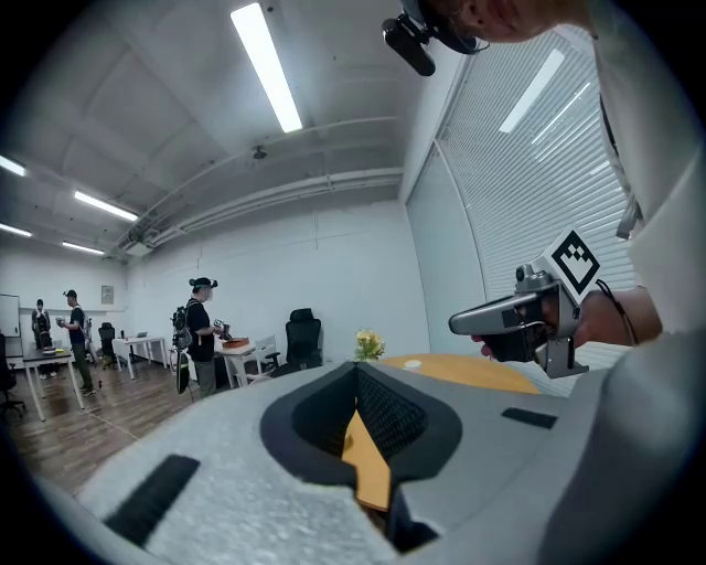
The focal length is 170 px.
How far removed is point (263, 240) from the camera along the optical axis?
2.563m

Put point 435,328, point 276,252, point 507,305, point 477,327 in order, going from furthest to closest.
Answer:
point 276,252
point 435,328
point 477,327
point 507,305

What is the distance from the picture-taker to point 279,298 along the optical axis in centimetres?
243.2

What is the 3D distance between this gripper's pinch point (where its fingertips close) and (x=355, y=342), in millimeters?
2316

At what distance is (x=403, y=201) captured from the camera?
2295 mm

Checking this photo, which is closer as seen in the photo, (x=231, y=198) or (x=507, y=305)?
(x=507, y=305)

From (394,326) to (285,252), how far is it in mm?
1991

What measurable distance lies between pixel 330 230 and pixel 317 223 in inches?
10.01

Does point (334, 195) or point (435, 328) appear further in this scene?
point (334, 195)

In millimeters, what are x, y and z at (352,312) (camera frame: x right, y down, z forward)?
(-8, 438, 2317)

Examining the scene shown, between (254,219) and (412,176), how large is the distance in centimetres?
263.9

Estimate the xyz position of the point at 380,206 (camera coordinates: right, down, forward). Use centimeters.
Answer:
(42.2, -117.5, 245.7)

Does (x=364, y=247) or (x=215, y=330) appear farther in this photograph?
(x=364, y=247)

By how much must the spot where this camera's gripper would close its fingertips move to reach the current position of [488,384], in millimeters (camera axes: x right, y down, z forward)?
(596, 408, 442)

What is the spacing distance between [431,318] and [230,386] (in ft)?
10.464

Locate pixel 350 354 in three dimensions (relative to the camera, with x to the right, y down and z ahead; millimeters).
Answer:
(-40, 1050, 2276)

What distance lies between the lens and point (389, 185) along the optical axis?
8.194 feet

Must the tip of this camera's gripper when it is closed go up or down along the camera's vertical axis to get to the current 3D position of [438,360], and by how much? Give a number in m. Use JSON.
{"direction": "down", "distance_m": 0.458}

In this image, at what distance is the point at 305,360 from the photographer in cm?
205.3

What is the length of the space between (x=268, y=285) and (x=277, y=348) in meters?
0.997

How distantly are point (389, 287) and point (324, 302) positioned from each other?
3.128ft

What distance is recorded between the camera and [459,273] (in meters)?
1.235

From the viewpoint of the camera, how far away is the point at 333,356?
2.297 m

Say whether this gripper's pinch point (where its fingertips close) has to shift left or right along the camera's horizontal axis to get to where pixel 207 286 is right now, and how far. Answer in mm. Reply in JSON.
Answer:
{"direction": "left", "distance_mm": 1541}

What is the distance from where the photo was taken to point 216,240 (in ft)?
8.693

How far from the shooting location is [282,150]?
2009 millimetres

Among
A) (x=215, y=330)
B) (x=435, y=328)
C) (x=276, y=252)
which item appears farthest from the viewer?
(x=276, y=252)
